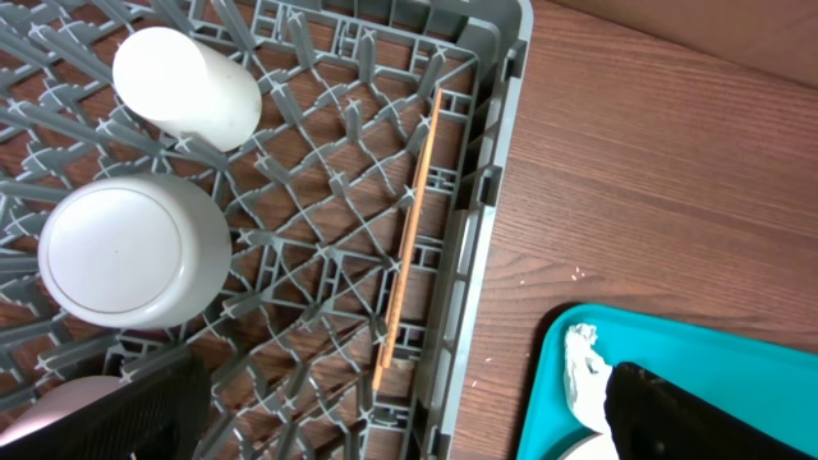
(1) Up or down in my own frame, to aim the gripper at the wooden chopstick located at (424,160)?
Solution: Down.
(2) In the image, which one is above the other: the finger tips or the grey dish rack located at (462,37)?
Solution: The grey dish rack located at (462,37).
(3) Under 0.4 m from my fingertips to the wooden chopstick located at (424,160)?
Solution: Yes.
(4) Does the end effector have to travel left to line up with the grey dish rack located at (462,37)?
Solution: No.
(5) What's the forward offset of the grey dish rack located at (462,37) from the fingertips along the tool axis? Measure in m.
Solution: 0.330 m.
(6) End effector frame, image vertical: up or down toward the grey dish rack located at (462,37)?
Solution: Up.
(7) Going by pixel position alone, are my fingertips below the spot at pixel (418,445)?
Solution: No.
